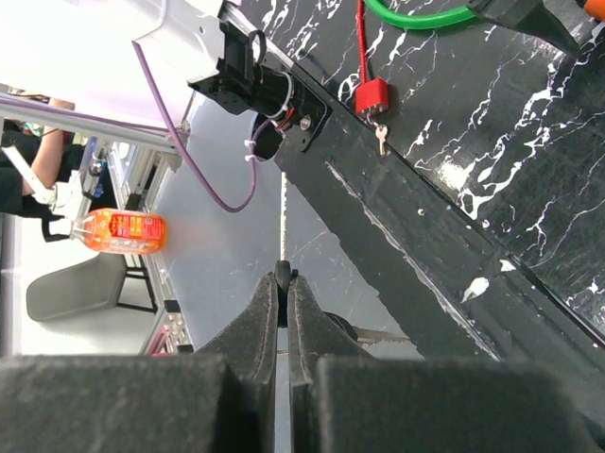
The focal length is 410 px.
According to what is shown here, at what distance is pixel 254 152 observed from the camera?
606 mm

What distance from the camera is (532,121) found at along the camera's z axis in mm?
328

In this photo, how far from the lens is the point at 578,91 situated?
0.306 meters

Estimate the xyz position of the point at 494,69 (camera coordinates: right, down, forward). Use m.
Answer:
(0.165, -0.135, 0.357)

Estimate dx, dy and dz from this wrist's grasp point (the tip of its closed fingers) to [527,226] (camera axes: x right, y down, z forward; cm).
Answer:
(18.2, -2.1, 17.5)

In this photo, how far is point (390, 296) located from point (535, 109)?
8.18 inches

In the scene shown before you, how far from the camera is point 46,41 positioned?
0.670 meters

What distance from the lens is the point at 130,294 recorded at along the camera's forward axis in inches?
100.46

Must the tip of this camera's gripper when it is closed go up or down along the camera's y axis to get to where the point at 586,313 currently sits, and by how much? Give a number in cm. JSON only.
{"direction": "down", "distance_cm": 4.0}

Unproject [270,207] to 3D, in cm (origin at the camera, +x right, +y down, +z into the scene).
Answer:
(-4.6, -2.8, 59.4)

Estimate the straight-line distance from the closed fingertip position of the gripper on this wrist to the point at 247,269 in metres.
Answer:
0.484

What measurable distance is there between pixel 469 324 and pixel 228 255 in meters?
0.419

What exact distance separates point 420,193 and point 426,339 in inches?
5.43

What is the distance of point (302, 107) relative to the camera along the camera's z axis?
55.5 cm

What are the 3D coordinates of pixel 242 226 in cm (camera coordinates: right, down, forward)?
(-9.5, -0.1, 64.7)

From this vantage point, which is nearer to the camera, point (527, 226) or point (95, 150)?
point (527, 226)

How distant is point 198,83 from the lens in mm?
473

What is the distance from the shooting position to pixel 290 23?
603mm

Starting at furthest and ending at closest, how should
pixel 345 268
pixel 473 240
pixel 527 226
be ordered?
pixel 345 268 → pixel 473 240 → pixel 527 226

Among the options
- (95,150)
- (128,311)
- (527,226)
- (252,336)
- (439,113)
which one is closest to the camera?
(252,336)

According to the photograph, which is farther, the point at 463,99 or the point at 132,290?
the point at 132,290

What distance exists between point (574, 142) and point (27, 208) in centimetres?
151.2

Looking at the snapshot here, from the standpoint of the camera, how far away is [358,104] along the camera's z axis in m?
0.449

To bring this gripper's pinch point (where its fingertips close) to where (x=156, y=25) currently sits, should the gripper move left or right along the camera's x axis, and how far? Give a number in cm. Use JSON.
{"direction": "left", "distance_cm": 13.5}

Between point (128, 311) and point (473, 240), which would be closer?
point (473, 240)

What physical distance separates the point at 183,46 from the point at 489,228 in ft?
1.141

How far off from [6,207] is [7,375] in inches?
60.87
